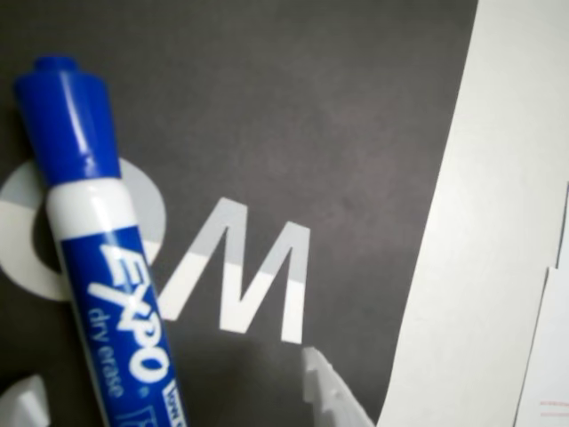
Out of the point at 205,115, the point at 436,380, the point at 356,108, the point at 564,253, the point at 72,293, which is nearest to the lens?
the point at 72,293

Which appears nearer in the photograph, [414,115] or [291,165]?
[291,165]

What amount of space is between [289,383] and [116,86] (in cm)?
10.3

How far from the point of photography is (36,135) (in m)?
0.07

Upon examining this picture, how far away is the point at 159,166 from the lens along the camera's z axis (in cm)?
8.5

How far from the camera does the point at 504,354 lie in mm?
154

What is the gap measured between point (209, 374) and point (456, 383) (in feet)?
0.38

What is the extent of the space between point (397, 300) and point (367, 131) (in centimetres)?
6.7

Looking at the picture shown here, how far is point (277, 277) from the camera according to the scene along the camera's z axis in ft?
0.33

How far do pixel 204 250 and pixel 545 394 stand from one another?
21.6 centimetres

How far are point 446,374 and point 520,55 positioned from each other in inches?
6.14

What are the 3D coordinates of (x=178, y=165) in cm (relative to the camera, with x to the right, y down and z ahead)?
(-2.9, -1.5, 8.7)

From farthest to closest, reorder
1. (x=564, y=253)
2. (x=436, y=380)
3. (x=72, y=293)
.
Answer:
1. (x=564, y=253)
2. (x=436, y=380)
3. (x=72, y=293)

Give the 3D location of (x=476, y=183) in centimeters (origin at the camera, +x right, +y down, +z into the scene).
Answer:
(8.7, -1.5, 13.9)

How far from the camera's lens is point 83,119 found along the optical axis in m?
0.07

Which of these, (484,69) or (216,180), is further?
(484,69)

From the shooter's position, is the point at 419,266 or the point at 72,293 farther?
the point at 419,266

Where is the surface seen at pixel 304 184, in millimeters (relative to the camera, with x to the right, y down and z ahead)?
(7, -11, 103)

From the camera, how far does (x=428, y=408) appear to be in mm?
133

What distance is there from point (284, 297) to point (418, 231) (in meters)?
0.06

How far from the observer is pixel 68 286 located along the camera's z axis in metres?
0.07

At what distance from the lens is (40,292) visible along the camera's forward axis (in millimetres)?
75

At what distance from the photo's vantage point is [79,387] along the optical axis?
0.08 meters
